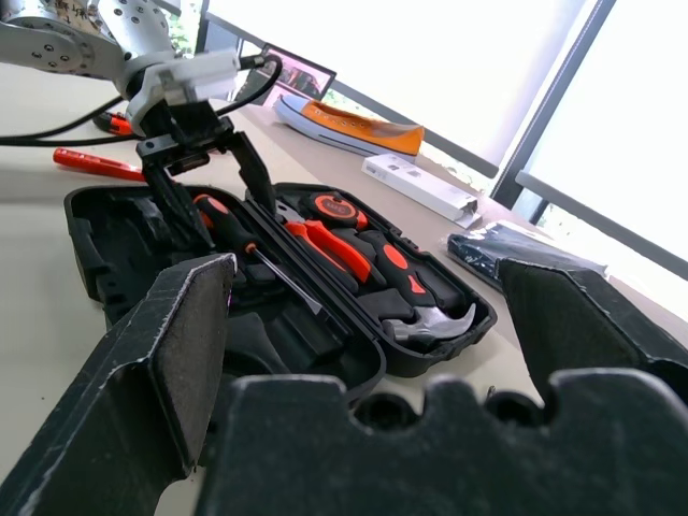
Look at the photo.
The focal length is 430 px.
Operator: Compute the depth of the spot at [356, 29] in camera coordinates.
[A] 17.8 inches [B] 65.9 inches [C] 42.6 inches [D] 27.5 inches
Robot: C
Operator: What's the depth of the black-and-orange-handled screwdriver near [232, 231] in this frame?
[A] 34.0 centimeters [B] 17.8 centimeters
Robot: A
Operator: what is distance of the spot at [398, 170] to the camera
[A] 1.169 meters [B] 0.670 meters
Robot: B
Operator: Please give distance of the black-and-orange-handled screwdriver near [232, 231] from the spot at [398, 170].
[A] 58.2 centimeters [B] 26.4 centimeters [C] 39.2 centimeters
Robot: C
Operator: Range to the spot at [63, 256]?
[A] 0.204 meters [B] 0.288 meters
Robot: B
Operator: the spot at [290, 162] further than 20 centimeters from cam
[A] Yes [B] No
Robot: A
